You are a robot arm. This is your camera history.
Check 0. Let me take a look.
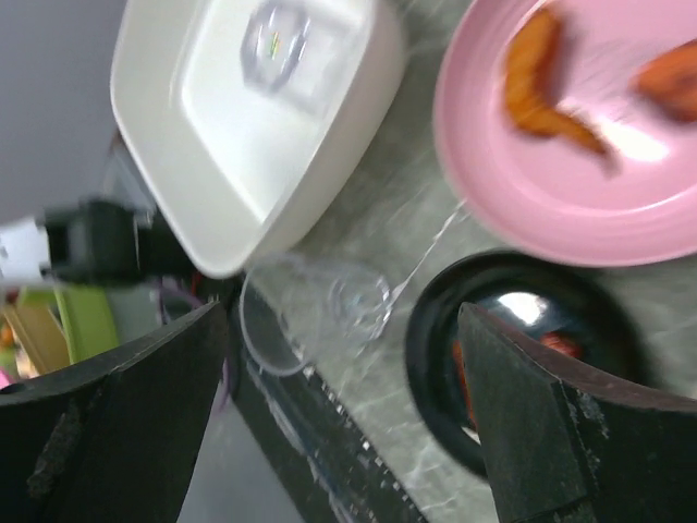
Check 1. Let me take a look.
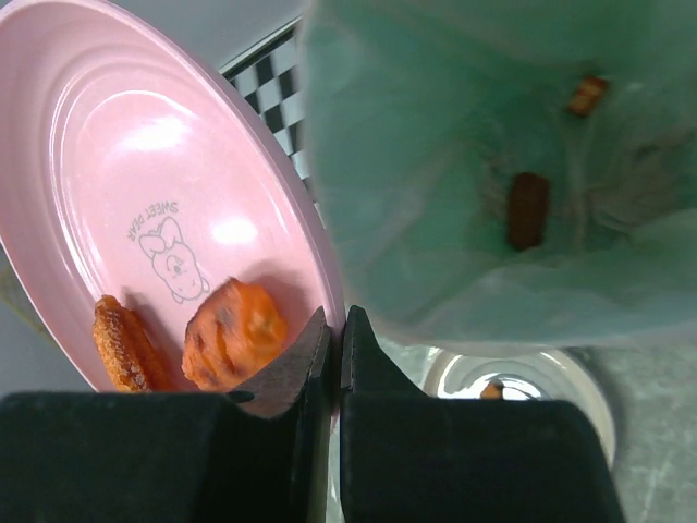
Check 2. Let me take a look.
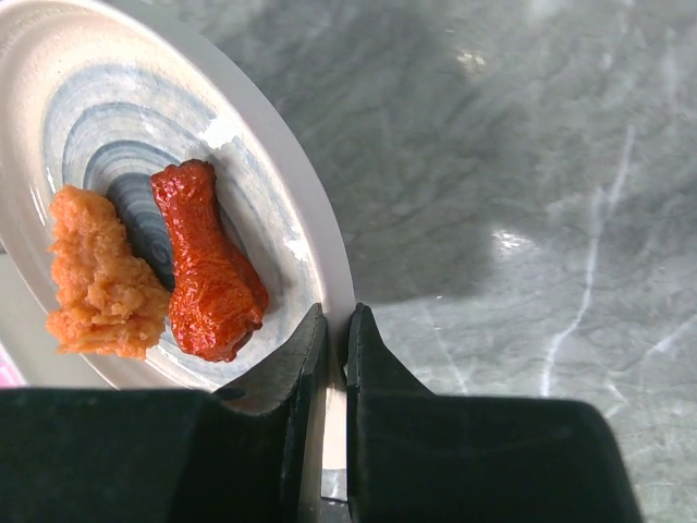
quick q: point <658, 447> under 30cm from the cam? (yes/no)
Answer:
Yes.
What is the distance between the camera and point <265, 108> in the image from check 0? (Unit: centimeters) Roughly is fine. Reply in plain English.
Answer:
The camera is separated from point <265, 108> in the image from check 0 by 44cm.
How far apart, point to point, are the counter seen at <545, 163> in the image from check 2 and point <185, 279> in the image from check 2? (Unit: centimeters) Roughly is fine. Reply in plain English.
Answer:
A straight line from the counter seen at <545, 163> in the image from check 2 to point <185, 279> in the image from check 2 would be 13cm long.
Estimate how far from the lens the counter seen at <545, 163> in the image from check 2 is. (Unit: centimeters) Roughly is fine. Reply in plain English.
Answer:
Looking through the camera, the counter seen at <545, 163> in the image from check 2 is about 16cm away.
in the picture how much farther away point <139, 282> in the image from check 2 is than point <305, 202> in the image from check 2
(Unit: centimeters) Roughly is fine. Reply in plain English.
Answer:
The depth of point <139, 282> in the image from check 2 minus the depth of point <305, 202> in the image from check 2 comes out to 6cm.
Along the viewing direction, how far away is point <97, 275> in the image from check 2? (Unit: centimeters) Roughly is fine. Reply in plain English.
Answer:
The estimated depth of point <97, 275> in the image from check 2 from the camera is 16cm.
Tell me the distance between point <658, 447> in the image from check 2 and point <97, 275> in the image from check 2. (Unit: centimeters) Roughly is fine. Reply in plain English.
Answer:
As the crow flies, point <658, 447> in the image from check 2 to point <97, 275> in the image from check 2 is 24cm.
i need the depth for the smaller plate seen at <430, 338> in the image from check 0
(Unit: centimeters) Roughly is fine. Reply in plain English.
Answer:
The estimated depth of the smaller plate seen at <430, 338> in the image from check 0 from the camera is 30cm.
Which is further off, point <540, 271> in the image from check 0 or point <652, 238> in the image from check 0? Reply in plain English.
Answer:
Given point <540, 271> in the image from check 0 and point <652, 238> in the image from check 0, the farther one from the lens is point <540, 271> in the image from check 0.
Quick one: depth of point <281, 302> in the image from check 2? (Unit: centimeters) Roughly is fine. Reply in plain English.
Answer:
The camera sees point <281, 302> in the image from check 2 at a depth of 16cm.
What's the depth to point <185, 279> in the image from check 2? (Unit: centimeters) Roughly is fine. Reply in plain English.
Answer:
The estimated depth of point <185, 279> in the image from check 2 from the camera is 14cm.
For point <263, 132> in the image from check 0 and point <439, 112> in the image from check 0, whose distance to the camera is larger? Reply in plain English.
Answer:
Depth comparison of point <263, 132> in the image from check 0 and point <439, 112> in the image from check 0: the farther is point <263, 132> in the image from check 0.
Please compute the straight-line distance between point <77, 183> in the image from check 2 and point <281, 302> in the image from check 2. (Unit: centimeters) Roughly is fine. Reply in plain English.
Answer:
A string stretched from point <77, 183> in the image from check 2 to point <281, 302> in the image from check 2 would measure 11cm.
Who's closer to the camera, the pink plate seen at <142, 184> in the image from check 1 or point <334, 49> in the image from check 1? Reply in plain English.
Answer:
Between the pink plate seen at <142, 184> in the image from check 1 and point <334, 49> in the image from check 1, the lens is nearest to the pink plate seen at <142, 184> in the image from check 1.
